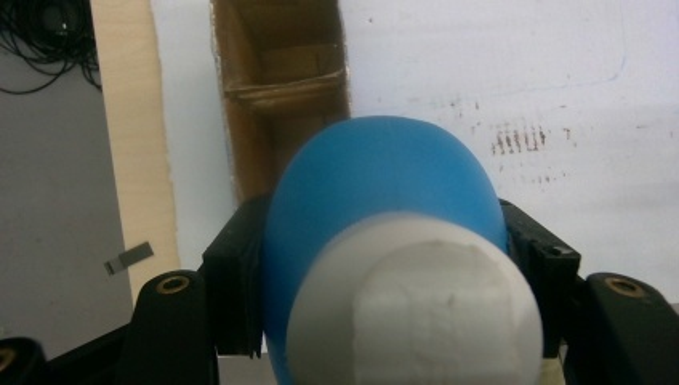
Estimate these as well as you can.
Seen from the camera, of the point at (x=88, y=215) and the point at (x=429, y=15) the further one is the point at (x=88, y=215).
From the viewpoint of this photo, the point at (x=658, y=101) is eighteen inches away.
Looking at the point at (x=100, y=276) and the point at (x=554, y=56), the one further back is the point at (x=100, y=276).
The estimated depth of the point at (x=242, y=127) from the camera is thirteen inches.
